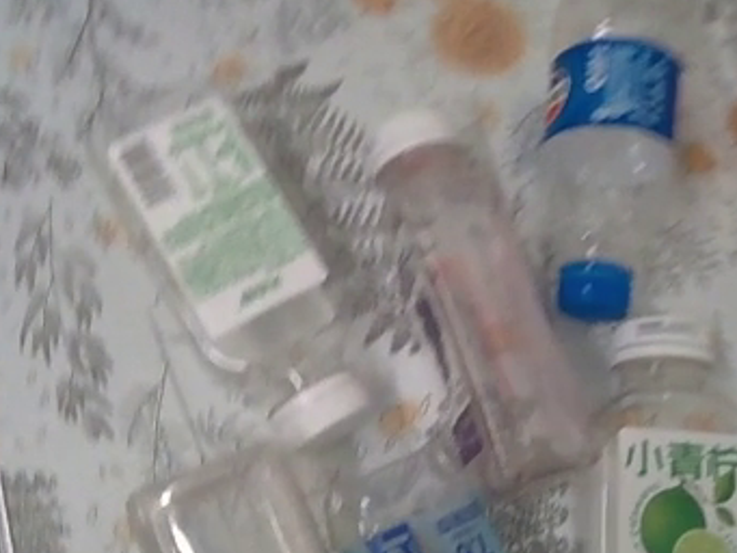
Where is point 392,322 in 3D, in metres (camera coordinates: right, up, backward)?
(0.011, -0.021, -0.373)

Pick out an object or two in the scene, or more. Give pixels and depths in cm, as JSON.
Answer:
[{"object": "blue-capped bottle", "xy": [608, 124], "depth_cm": 34.9}, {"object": "purple-labelled bottle", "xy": [483, 307], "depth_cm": 30.8}, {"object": "green-labelled bottle", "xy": [223, 245], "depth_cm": 33.9}, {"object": "lime-labelled bottle", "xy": [681, 543], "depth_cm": 30.4}]

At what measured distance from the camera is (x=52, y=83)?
409mm

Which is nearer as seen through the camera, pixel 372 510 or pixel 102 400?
pixel 372 510

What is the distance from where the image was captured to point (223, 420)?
1.166ft

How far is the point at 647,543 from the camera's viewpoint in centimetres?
30.4

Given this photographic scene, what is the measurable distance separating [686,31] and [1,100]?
1.087 feet

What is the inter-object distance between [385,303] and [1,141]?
0.190 meters

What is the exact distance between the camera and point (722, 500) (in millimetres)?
310

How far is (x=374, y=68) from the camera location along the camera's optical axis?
1.369 ft

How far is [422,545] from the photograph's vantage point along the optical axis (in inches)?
11.15

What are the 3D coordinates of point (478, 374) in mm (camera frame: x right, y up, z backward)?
(39, -35, -297)

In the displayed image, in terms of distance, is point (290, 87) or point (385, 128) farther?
point (290, 87)

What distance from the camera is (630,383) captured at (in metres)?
0.341

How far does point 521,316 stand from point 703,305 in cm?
12.1

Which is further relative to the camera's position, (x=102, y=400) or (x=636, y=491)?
(x=102, y=400)

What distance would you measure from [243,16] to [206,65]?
0.032 meters

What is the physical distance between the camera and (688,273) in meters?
0.386
